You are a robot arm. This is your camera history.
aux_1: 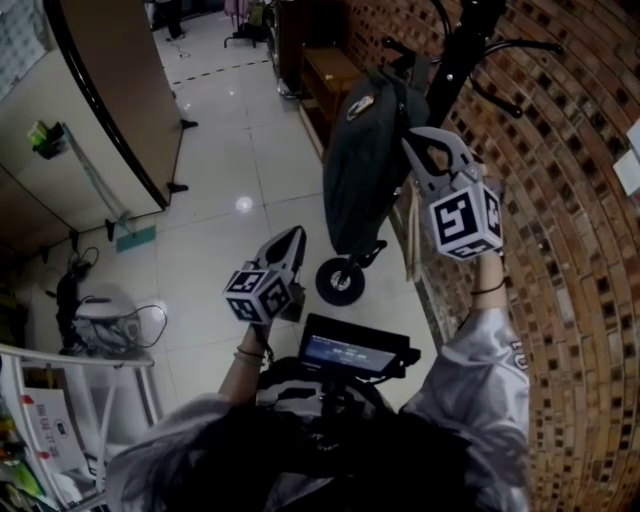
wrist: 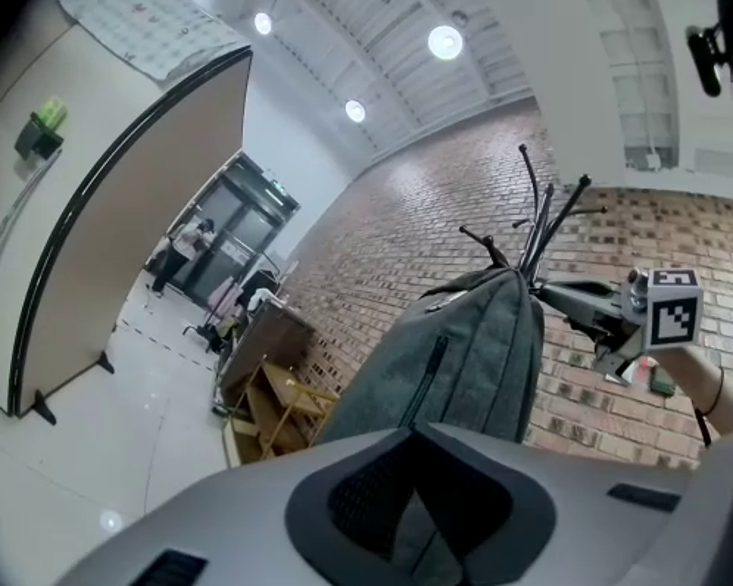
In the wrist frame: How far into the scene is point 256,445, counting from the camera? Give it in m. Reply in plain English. Point 256,445 lies at roughly 1.32 meters from the camera.
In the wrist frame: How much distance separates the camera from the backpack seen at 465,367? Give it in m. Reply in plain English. The backpack seen at 465,367 appears at a camera distance of 0.20 meters.
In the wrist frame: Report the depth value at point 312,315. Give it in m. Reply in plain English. From where the picture was taken, point 312,315 is about 2.18 meters away.
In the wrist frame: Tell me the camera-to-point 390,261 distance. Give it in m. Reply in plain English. Point 390,261 has a depth from the camera of 1.75 meters.
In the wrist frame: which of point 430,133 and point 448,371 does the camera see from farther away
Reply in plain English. Of the two, point 430,133 and point 448,371, the farther is point 430,133.
